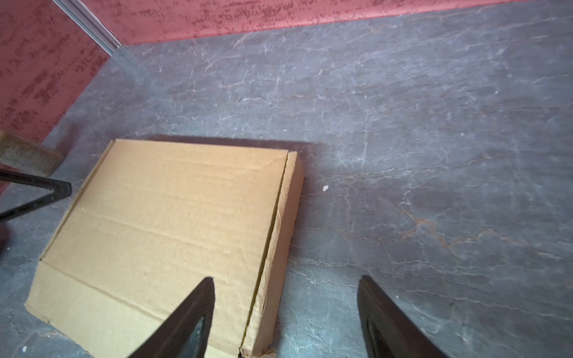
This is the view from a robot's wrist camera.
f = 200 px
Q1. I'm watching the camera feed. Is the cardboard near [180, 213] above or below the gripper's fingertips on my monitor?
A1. In the 2D image, the cardboard near [180, 213] is above the gripper's fingertips.

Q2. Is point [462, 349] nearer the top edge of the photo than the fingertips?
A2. No.

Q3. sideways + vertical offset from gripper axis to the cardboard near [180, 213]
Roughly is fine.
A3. You'd move 0.10 m left and 0.04 m down.

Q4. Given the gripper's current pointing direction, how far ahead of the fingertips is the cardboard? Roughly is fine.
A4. 0.11 m more.

